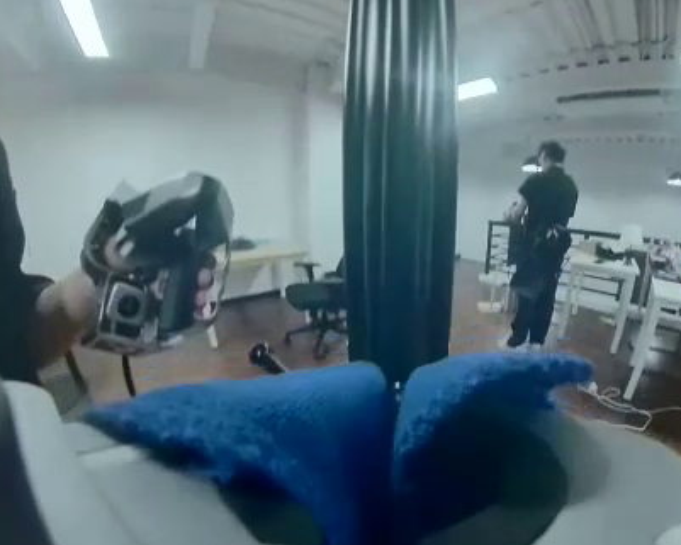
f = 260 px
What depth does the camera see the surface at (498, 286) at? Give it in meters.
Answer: 3.192
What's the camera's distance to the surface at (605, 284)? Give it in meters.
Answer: 2.433
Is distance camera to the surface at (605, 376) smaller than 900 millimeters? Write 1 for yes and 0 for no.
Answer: 0
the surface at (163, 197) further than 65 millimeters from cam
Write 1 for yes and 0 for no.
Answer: 1
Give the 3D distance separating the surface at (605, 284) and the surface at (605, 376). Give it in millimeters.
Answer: 2194
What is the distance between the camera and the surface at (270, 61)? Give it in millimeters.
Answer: 2544
